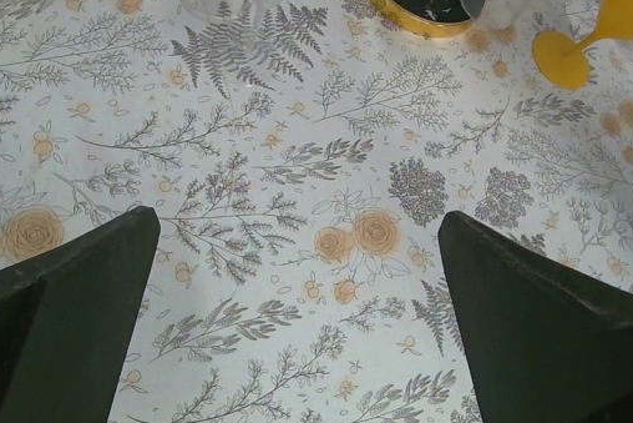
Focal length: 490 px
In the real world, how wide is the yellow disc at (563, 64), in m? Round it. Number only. 0.08
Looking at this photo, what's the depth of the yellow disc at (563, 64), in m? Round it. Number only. 0.54
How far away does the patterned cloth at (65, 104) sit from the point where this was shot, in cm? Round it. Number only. 38
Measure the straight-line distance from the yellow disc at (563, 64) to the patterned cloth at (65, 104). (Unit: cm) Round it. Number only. 51
